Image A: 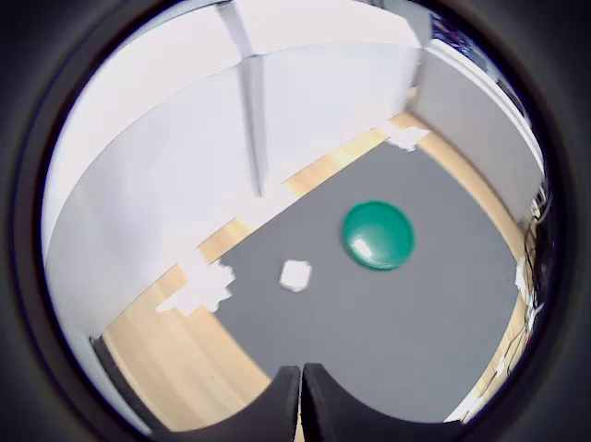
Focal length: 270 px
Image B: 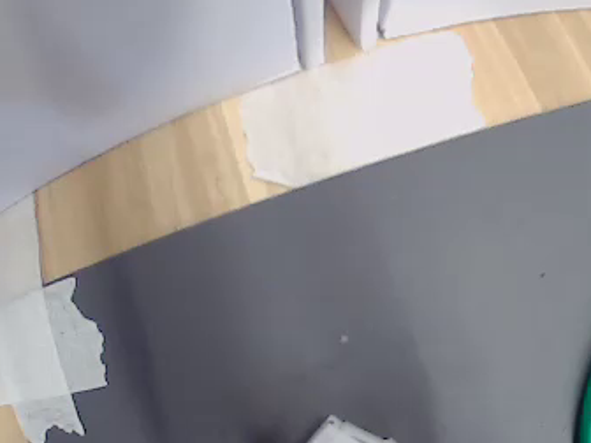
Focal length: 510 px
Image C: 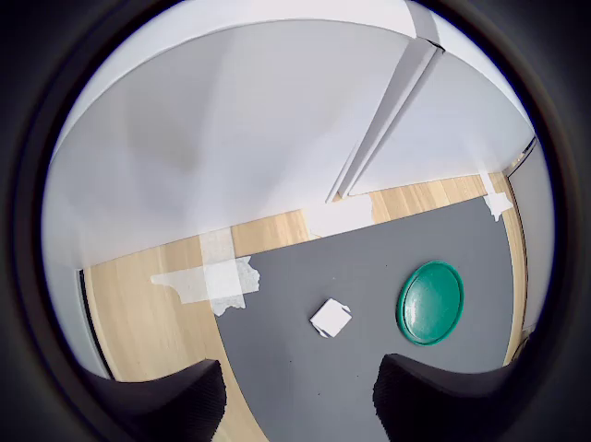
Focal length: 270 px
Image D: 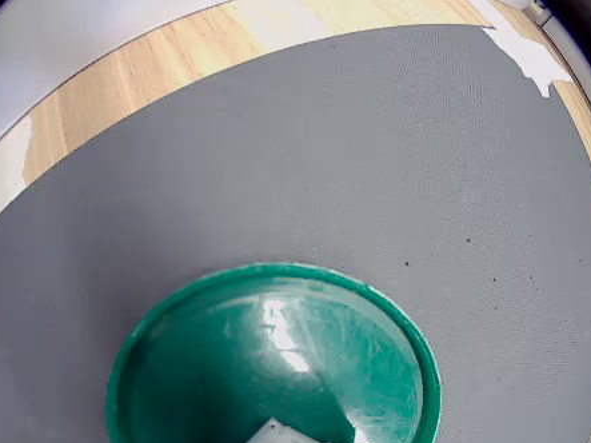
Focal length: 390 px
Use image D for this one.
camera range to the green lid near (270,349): 0.082 metres
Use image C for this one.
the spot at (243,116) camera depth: 0.097 metres
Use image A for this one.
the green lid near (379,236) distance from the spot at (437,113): 0.301 metres
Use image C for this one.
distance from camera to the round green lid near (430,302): 0.208 metres
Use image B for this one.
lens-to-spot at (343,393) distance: 0.107 metres
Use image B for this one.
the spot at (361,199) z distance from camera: 0.115 metres
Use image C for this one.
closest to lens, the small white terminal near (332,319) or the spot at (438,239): The small white terminal near (332,319)
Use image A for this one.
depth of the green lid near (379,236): 0.281 metres
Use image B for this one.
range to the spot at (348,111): 0.121 metres
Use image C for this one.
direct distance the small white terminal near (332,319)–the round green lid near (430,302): 0.101 metres
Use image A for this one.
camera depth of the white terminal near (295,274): 0.251 metres
